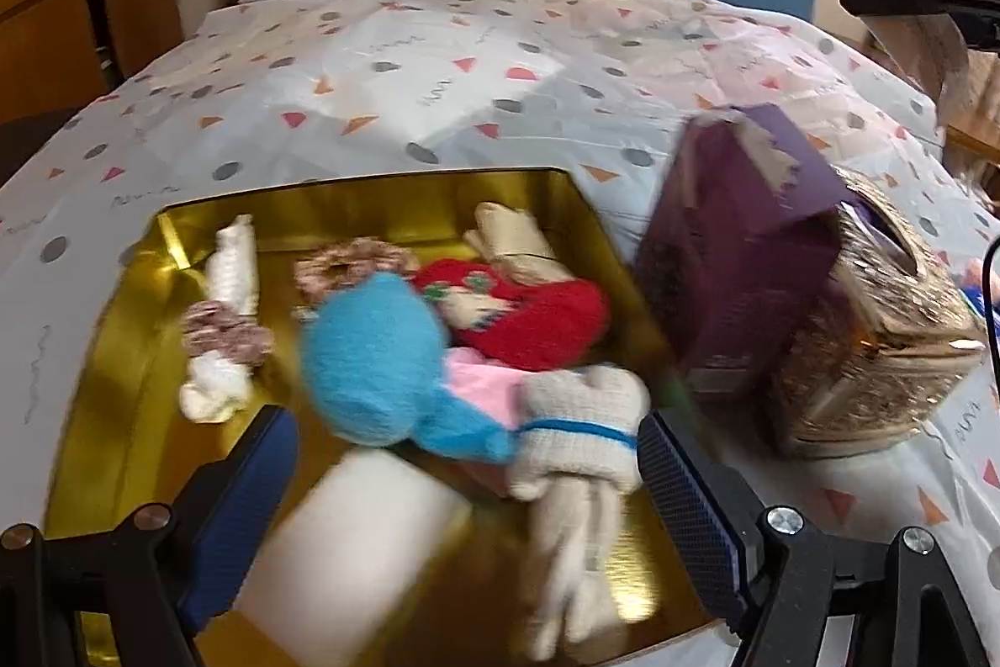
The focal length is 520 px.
**Question:** Suppose the planner flips the frame vertically. Which side, left or right, holds the purple box near (738,249)?
**Answer:** right

**Question:** If the red plush near (547,325) is struck on the side facing toward the blue plush near (374,344), which way does it get knocked from the camera's view, left or right?
**Answer:** right

**Question:** If the gripper were directly over the red plush near (547,325) but should be over the blue plush near (374,344), which way should it shift to correct the error, left or right?
**Answer:** left

